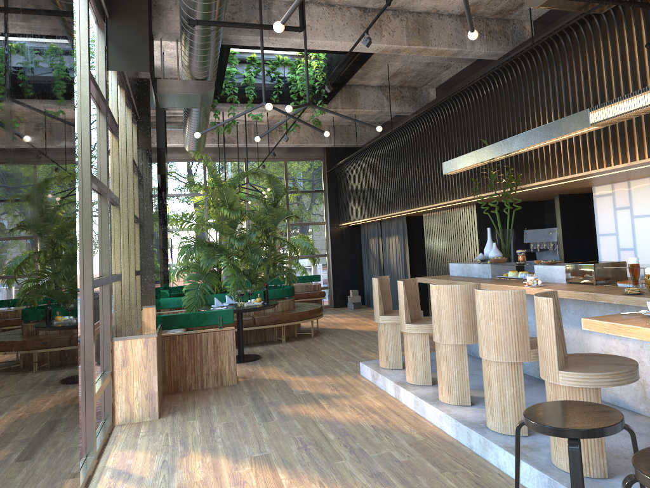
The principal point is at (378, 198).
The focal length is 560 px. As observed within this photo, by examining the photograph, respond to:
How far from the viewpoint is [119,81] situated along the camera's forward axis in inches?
211

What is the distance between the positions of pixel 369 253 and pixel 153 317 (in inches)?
333

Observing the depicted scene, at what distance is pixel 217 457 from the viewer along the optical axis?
411cm

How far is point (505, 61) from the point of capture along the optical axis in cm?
647

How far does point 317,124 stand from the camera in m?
9.62

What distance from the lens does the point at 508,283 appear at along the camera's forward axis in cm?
526

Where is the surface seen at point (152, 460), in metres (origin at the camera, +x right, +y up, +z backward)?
(-1.66, -1.92, -4.14)

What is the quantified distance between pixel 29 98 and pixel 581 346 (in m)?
4.49

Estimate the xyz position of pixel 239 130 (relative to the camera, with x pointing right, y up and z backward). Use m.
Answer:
(-3.21, 1.57, -12.99)

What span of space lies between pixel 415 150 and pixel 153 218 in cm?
511

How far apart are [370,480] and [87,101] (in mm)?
3417

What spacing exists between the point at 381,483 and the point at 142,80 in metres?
4.18

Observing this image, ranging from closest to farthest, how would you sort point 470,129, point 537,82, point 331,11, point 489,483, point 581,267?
point 489,483
point 581,267
point 537,82
point 331,11
point 470,129

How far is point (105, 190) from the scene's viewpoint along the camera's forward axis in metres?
5.05

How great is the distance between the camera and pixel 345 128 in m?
13.8

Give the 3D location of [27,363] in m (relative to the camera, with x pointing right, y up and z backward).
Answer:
(-0.68, -0.32, -1.09)

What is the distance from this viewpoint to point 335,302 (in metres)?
14.0

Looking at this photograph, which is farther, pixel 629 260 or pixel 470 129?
pixel 470 129

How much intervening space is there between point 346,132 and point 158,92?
764 cm

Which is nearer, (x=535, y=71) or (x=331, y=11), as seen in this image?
(x=535, y=71)

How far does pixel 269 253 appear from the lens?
1032 cm

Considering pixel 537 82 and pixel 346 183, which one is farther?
pixel 346 183

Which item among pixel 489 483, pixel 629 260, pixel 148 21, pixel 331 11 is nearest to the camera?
pixel 489 483
